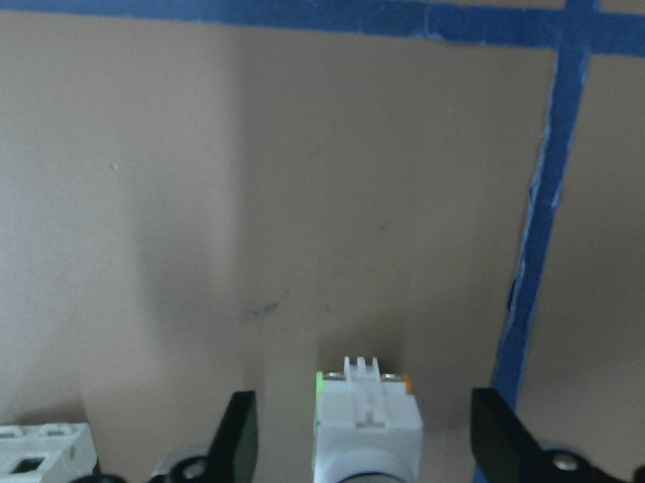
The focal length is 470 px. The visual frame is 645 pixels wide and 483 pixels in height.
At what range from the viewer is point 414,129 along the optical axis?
0.140 meters

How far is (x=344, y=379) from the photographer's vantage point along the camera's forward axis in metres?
0.156

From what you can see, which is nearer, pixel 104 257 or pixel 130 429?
pixel 104 257

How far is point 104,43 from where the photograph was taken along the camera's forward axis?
0.432 feet

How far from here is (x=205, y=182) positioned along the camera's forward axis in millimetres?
144

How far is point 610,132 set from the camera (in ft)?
0.462

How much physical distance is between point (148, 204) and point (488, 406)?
120 millimetres

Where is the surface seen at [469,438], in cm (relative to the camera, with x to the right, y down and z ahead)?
(5.3, 7.5, 17.4)

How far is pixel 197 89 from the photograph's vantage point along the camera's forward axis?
0.136m

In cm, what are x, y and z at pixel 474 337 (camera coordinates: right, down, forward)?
(5.0, 3.4, 16.1)

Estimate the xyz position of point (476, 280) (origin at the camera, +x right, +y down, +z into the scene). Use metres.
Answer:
(0.049, 0.014, 0.155)

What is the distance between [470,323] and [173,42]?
0.128 metres

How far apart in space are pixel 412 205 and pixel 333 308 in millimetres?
43

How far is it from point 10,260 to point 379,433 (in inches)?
5.06

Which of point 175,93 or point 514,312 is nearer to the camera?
point 175,93

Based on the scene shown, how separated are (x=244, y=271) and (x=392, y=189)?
0.179 ft

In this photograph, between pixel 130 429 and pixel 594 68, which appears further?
pixel 130 429

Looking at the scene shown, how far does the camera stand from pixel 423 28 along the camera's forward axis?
13.1 centimetres

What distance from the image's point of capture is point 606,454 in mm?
177

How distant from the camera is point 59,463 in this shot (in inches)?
5.98

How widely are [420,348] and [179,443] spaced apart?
0.315ft
